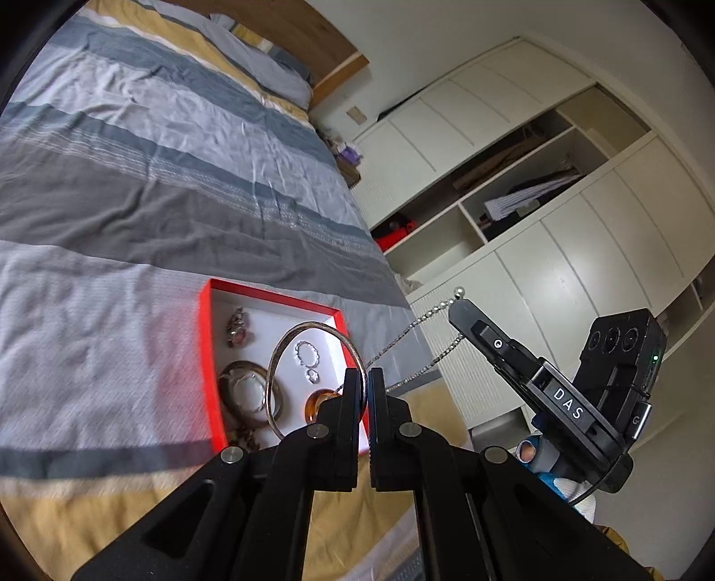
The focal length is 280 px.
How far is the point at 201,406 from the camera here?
0.21 metres

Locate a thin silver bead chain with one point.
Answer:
(402, 333)

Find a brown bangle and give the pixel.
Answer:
(244,393)

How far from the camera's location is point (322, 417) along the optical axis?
0.293 feet

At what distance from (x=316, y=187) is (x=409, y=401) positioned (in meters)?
0.63

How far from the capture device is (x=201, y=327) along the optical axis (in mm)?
242

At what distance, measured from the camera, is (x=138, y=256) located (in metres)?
0.22

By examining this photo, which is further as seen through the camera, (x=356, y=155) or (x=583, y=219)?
(x=356, y=155)

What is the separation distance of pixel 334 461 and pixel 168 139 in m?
0.54

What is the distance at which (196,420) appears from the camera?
200 mm

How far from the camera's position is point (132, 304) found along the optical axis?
195 mm

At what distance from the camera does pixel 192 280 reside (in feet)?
0.89

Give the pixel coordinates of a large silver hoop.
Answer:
(277, 358)

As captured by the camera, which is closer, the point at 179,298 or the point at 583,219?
the point at 179,298

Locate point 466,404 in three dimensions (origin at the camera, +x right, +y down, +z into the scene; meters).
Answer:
(0.504, 0.485, 1.216)

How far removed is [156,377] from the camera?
0.19 metres

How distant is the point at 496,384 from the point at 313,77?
1.97 metres

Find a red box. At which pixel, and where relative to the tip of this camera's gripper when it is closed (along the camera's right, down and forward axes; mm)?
[206, 358], offset (-145, 15, 91)

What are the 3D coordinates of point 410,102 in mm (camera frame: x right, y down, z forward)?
(348, -1494, 1616)

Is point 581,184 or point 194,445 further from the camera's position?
point 581,184

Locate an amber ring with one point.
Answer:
[320, 400]

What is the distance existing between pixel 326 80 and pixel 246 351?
1.72 meters
